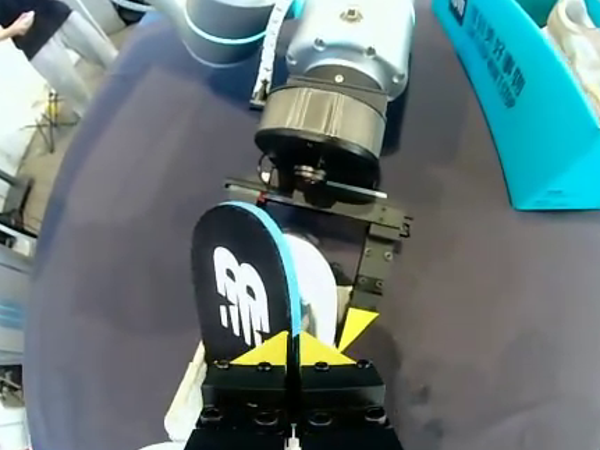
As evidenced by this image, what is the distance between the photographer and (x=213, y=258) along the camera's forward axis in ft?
0.44

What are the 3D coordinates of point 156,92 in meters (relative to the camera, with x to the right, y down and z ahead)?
(-0.220, -0.204, 0.379)

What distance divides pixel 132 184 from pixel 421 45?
42.1cm

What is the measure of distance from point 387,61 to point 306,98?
0.09 m

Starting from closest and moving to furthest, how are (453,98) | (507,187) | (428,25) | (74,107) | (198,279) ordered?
1. (198,279)
2. (507,187)
3. (453,98)
4. (428,25)
5. (74,107)

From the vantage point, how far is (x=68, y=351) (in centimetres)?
26.1

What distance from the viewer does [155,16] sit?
51.7cm

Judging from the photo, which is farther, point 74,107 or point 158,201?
point 74,107

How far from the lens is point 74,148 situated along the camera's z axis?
38.8cm

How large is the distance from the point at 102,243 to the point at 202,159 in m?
0.17

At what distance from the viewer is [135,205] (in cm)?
30.9

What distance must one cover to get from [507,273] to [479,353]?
7.5cm

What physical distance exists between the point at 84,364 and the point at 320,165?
35.1cm

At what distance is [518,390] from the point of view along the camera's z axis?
174mm

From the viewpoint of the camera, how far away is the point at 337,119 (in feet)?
0.41

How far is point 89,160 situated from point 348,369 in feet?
1.52

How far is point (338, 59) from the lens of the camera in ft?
0.58

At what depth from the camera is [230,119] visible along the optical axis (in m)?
0.33

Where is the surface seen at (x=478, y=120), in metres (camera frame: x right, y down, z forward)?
(0.198, -0.116, 0.267)

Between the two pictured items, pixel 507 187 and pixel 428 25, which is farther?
pixel 428 25

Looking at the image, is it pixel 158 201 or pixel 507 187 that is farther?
pixel 158 201

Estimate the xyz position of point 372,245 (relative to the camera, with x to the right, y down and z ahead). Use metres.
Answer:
(0.049, 0.014, 0.194)

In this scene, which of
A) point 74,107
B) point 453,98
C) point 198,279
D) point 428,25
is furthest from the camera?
point 74,107
